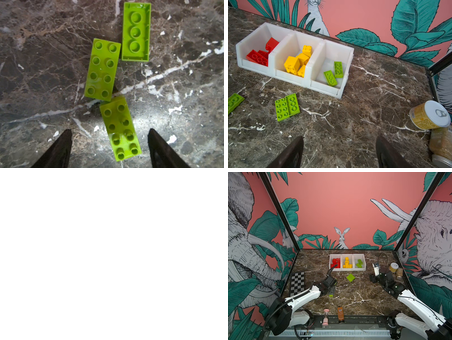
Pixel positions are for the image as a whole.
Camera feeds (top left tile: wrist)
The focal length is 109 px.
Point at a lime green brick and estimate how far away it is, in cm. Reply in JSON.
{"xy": [120, 128], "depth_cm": 12.5}
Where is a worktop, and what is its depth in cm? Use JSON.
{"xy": [23, 66], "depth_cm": 14.5}
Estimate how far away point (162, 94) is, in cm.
14.3
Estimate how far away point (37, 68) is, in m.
0.14
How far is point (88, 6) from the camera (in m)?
0.14
